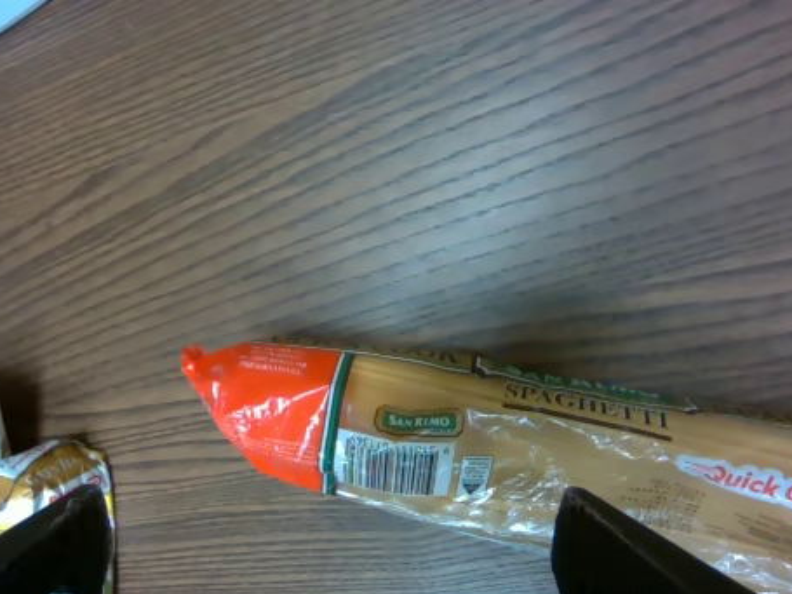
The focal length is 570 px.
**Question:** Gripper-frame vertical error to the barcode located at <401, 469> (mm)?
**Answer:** down 70 millimetres

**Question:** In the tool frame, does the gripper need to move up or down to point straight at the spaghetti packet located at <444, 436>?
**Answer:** down

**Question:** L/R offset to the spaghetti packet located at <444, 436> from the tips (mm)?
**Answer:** right 41 millimetres

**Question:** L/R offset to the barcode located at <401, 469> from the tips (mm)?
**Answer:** right 26 millimetres

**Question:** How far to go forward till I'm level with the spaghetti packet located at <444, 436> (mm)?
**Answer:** 96 millimetres

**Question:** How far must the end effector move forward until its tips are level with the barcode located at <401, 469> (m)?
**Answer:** 0.095 metres

